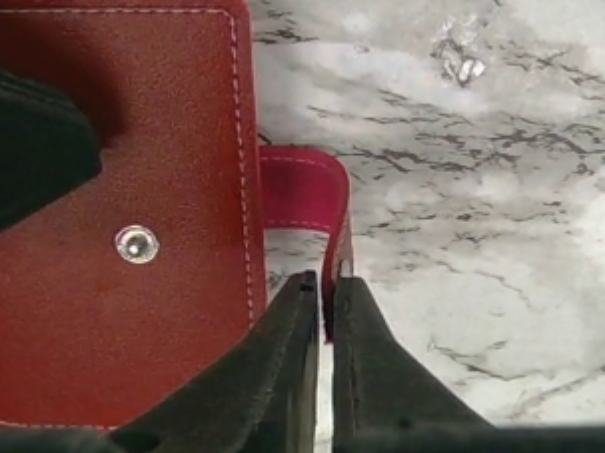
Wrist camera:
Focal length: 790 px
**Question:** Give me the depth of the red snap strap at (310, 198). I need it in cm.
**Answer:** 17.7 cm

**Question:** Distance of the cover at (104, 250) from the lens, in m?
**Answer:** 0.165 m

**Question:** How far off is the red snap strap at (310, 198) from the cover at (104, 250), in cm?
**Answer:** 4.5 cm

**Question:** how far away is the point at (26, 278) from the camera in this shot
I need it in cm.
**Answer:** 17.0 cm

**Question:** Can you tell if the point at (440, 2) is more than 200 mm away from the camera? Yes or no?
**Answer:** no

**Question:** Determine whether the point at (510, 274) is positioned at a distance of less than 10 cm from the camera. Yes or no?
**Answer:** no

